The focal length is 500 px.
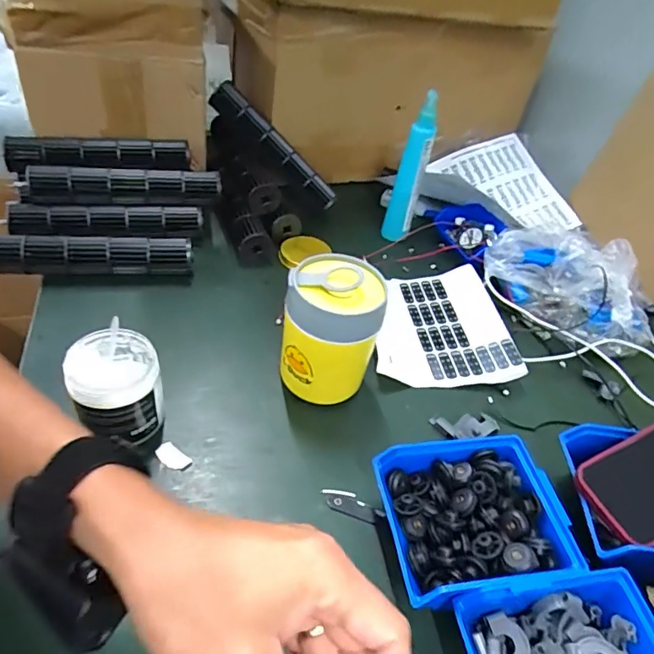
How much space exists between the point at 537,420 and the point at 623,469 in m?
0.19

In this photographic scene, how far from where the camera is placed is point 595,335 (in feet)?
2.08

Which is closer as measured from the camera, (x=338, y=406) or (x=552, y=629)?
(x=552, y=629)

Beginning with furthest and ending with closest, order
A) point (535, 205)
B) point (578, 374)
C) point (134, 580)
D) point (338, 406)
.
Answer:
point (535, 205) > point (578, 374) > point (338, 406) > point (134, 580)

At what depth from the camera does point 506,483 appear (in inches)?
16.12

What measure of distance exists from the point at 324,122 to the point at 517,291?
16.69 inches

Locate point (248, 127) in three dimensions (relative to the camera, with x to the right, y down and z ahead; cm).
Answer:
(-11.7, -30.0, 75.1)

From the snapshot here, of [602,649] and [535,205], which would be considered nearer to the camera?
[602,649]

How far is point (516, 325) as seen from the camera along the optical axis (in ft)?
2.19

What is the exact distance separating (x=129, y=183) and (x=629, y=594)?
672mm

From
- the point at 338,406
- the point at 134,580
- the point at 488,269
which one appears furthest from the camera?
the point at 488,269

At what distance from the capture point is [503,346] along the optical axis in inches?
23.14

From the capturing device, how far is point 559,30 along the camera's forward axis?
829mm

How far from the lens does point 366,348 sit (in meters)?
0.47

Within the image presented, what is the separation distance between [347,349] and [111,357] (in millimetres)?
218

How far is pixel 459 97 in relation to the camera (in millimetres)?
883

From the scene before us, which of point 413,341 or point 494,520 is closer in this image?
point 494,520

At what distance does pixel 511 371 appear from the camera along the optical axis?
56.6cm

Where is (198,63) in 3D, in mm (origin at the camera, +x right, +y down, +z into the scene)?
(-176, -360, 685)

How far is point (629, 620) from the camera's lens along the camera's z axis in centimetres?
35.3

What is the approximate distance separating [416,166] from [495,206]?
0.18 m

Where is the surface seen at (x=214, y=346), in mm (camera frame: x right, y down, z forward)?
(-130, 22, 577)

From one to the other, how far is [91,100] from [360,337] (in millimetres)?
548
